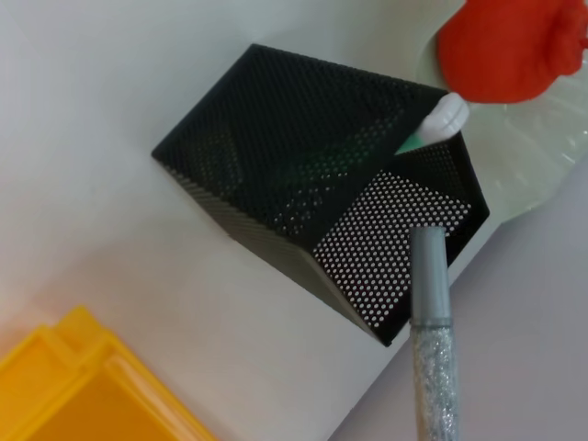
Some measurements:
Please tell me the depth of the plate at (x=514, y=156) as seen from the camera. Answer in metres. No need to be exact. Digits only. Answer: 0.38
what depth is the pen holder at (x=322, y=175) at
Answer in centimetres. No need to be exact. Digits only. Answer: 18
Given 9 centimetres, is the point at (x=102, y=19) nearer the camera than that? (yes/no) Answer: no
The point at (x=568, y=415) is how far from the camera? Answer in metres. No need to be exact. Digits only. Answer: 0.38
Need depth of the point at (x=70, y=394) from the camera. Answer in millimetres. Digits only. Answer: 194
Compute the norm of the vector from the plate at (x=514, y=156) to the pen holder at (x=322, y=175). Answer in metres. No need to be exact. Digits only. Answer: 0.24
